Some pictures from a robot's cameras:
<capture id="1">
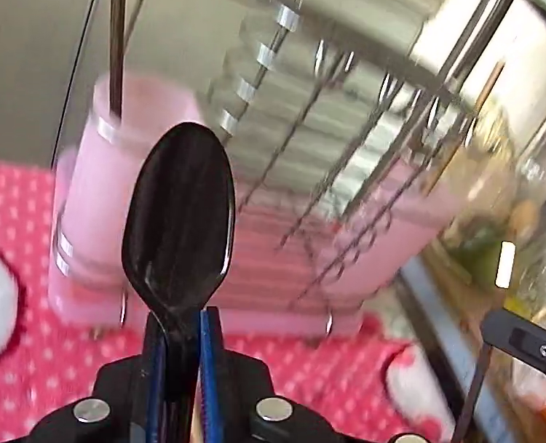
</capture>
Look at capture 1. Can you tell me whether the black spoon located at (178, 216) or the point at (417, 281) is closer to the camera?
black spoon located at (178, 216)
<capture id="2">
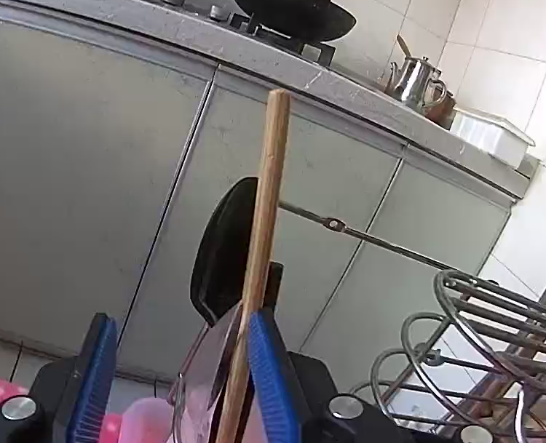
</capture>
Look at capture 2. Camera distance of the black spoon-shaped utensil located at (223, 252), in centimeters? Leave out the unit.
14.8
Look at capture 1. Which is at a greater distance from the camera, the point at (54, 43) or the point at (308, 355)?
point at (54, 43)
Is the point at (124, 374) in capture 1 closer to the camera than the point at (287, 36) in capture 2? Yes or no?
yes
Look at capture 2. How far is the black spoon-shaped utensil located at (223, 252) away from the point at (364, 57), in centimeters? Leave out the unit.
131.0
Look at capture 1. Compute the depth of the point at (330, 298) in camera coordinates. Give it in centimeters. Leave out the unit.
37.4
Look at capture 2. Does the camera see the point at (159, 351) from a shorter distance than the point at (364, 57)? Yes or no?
yes
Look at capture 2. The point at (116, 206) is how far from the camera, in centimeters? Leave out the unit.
75.1
